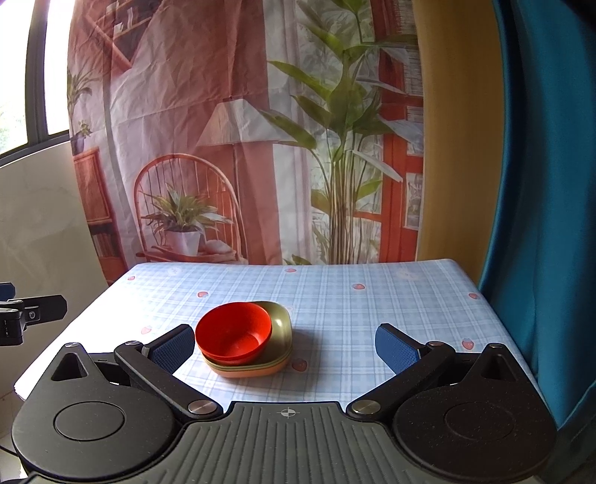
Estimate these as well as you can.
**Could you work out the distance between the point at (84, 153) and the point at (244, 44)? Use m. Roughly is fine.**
It's about 0.75 meters.

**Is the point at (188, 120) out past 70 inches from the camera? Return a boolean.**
false

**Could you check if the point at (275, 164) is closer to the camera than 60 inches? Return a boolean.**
true

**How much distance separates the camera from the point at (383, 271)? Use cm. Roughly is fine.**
Its depth is about 67 centimeters.

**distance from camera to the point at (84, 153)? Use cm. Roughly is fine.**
The depth is 83 centimeters.

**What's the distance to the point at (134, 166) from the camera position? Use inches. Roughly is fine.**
32 inches from the camera.

